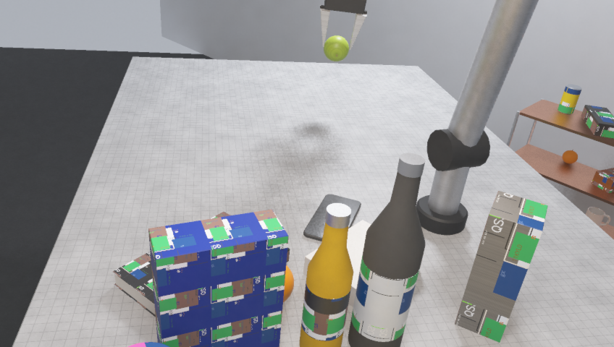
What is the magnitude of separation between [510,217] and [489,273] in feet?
0.305

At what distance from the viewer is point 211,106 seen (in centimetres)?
145.3

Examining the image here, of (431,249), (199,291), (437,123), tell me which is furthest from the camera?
(437,123)

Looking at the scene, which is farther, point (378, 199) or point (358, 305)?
point (378, 199)

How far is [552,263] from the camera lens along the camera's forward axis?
942mm

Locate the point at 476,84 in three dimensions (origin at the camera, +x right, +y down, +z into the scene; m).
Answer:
(0.282, -0.149, 0.847)

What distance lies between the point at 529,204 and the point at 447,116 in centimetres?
87.0

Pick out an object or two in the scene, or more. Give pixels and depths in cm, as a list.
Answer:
- box [501, 264]: 70.5 cm
- bottle [389, 263]: 62.4 cm

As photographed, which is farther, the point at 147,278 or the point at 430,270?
the point at 430,270

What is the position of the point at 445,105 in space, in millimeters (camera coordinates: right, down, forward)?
(443, -216, 1623)

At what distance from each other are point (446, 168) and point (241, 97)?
2.603 feet

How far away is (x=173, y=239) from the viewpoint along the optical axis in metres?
0.580

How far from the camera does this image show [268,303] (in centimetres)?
64.8

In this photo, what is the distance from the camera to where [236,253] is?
1.928ft

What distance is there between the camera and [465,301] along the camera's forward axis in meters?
0.758

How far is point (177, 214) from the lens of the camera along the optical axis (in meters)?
0.976

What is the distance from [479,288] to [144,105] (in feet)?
3.429

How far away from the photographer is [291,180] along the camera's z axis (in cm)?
112.6
